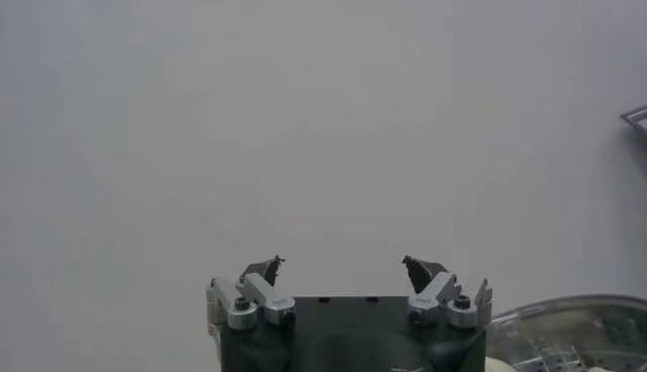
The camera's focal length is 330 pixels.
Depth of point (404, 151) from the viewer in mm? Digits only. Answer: 805
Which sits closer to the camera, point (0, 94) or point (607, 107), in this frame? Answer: point (0, 94)
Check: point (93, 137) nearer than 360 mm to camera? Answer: No
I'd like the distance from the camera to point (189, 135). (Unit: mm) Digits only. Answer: 745
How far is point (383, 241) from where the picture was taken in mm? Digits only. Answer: 749
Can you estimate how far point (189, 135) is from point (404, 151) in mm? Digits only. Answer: 502
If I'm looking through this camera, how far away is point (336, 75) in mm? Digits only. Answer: 814
